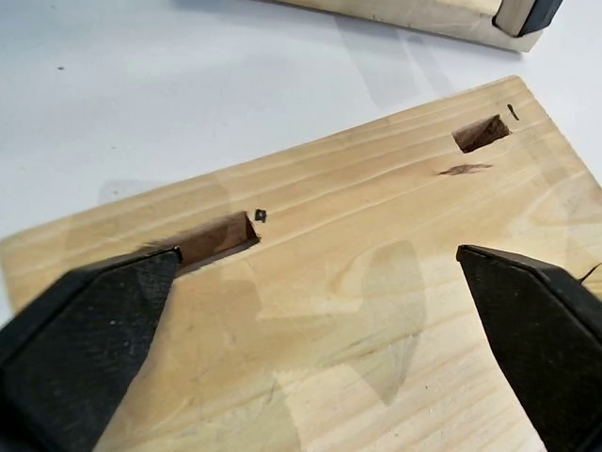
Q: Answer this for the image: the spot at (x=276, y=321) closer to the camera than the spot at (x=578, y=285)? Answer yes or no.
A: no
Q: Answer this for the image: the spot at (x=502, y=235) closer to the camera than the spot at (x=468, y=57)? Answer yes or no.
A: yes
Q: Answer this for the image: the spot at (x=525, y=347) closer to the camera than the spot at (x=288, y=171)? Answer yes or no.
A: yes
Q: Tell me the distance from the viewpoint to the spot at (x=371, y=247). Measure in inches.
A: 4.5 inches
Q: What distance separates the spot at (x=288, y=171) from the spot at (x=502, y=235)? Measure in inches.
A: 3.9 inches
